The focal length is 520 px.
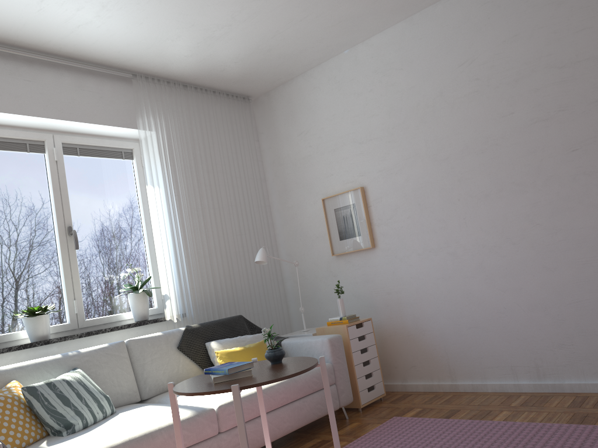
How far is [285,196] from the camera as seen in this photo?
4.99m

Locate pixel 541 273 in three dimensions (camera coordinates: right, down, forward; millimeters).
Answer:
(1634, 272, 3496)

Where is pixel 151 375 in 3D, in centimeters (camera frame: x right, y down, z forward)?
(-96, 93, 338)

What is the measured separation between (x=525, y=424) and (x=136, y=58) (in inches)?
143

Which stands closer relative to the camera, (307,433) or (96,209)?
(307,433)

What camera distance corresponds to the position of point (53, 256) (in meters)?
3.72

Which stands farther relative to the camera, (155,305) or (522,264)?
(155,305)

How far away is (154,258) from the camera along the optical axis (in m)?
4.28

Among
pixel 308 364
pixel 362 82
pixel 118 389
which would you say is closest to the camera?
pixel 308 364

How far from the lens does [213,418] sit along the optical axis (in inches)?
110

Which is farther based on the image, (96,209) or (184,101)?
(184,101)

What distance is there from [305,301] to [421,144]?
1822 millimetres

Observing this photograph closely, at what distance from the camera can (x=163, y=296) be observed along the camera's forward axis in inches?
156

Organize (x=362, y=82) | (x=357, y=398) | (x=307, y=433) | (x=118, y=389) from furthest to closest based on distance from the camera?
(x=362, y=82) > (x=357, y=398) > (x=307, y=433) > (x=118, y=389)

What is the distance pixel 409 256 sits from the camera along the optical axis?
13.6ft

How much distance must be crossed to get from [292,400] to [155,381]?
91 centimetres

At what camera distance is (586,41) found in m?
3.26

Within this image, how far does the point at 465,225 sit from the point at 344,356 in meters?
1.31

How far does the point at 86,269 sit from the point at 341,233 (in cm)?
208

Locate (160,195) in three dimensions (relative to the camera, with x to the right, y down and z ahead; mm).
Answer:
(-1098, -296, 4099)

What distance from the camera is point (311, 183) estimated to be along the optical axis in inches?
188

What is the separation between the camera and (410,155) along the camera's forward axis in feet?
13.4

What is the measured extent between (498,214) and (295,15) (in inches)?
80.0
